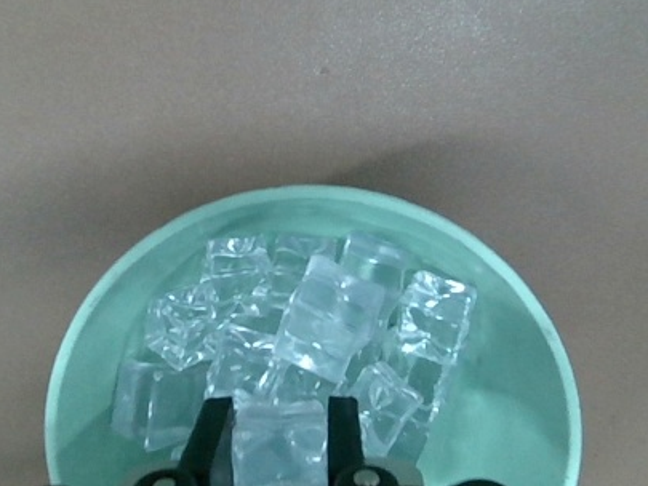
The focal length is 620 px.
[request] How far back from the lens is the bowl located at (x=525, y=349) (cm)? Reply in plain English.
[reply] The bowl located at (x=525, y=349) has a depth from the camera of 16.6 centimetres.
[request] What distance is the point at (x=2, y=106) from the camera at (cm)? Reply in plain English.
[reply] The point at (x=2, y=106) sits 19.5 centimetres from the camera.
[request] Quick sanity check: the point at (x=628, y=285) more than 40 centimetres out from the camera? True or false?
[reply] false
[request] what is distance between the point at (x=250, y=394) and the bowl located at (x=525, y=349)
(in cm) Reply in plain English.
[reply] The straight-line distance between the point at (x=250, y=394) and the bowl located at (x=525, y=349) is 7.8 centimetres.
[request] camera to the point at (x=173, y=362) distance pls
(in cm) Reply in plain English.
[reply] The point at (x=173, y=362) sits 18.5 centimetres from the camera.
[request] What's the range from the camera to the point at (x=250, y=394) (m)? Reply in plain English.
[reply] The camera sees the point at (x=250, y=394) at a depth of 0.182 metres.
